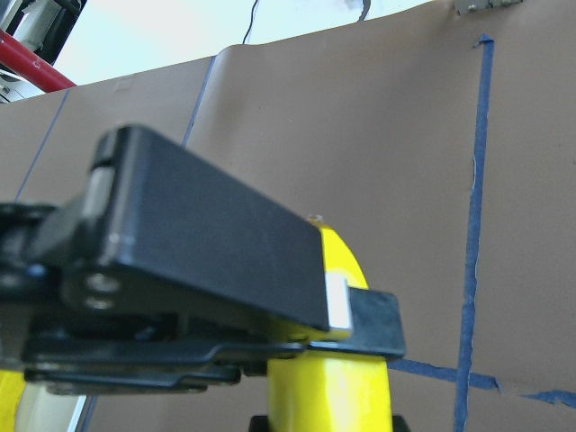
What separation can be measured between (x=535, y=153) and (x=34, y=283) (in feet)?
1.269

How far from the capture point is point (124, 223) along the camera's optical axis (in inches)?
2.98

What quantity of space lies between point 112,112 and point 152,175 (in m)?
0.741

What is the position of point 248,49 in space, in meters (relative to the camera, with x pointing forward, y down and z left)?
(0.618, -0.246, 0.060)

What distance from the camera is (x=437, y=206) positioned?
384 mm

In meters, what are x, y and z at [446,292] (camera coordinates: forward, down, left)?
(0.351, 0.065, -0.133)

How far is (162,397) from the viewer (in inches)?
17.52

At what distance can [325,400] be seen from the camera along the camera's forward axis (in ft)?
0.389

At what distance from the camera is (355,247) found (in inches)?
16.06

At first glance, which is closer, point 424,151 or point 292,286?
point 292,286

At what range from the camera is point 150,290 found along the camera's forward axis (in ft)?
0.264

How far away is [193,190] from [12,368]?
0.332 feet

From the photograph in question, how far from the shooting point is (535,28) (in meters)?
0.408

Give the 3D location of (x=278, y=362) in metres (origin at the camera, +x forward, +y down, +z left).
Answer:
(0.128, 0.045, 0.003)

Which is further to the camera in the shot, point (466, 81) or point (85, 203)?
point (466, 81)

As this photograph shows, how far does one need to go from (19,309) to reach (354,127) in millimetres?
411

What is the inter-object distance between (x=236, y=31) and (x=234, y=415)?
70.6 centimetres

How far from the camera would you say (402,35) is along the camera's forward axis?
487 millimetres

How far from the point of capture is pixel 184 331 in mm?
115

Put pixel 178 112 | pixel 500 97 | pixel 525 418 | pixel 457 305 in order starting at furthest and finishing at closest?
pixel 178 112
pixel 500 97
pixel 457 305
pixel 525 418

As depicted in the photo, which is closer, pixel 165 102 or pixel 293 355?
pixel 293 355

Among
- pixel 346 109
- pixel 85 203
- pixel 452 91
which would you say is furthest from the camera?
pixel 346 109

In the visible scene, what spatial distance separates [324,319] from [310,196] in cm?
35.1
